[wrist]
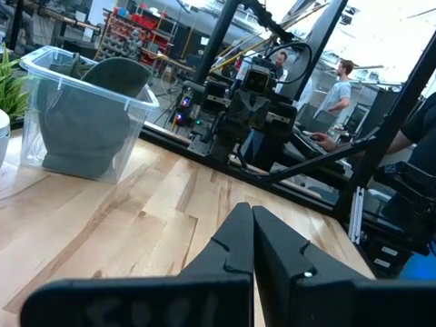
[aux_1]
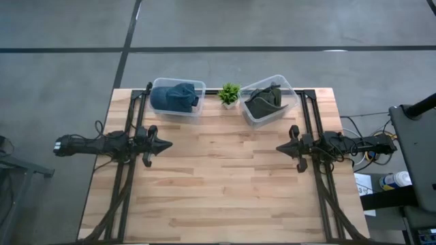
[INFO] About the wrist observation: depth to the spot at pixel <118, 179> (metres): 0.501
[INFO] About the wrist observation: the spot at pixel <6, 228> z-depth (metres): 0.316
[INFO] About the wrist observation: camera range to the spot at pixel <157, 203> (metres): 0.494
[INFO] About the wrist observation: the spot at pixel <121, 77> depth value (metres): 0.471
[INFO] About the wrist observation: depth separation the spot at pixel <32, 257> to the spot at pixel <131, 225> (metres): 0.113
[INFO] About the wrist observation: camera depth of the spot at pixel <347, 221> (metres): 0.773
